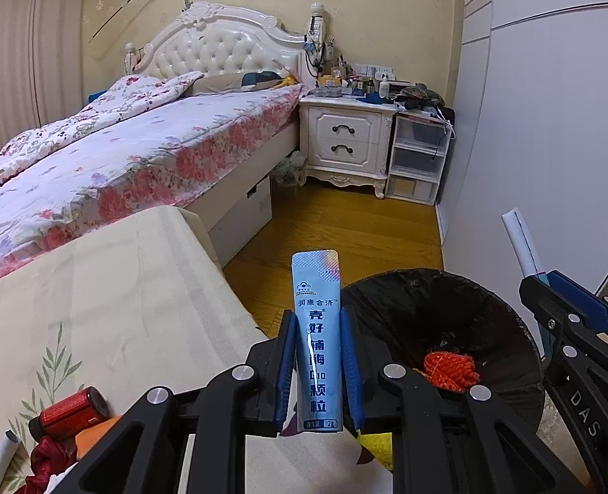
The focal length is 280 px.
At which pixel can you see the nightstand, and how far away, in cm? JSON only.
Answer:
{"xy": [346, 142], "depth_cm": 149.3}

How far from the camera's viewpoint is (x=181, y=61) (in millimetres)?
1748

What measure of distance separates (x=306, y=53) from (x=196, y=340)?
1891 mm

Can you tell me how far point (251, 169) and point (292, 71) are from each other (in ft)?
3.15

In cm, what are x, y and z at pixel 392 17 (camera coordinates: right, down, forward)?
(54.5, -147.6, 130.3)

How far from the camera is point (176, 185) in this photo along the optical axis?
718mm

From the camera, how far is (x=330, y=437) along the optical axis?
131mm

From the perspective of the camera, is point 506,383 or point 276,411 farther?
point 506,383

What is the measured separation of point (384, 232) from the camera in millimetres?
1371

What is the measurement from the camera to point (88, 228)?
46.1 cm

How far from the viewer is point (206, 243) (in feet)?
1.40

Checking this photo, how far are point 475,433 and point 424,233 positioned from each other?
1.45 m

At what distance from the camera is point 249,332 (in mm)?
189

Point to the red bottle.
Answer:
[70,414]

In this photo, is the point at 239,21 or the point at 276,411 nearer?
the point at 276,411

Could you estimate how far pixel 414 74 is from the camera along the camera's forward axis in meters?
1.49

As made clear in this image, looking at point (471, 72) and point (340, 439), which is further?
point (471, 72)

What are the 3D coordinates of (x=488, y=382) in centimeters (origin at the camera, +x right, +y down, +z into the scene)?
(21.6, 16.1, 25.4)

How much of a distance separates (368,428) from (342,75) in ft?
6.15
